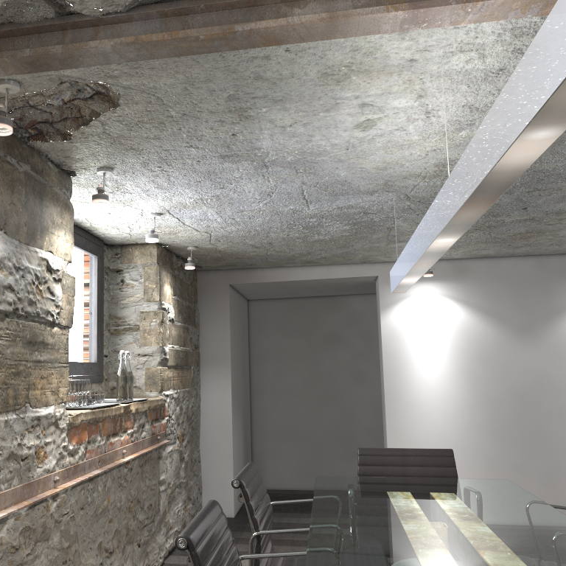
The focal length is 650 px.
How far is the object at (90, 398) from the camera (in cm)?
348.1
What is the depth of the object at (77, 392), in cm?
327.5
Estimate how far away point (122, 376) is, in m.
3.845
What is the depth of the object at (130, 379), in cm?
397.2
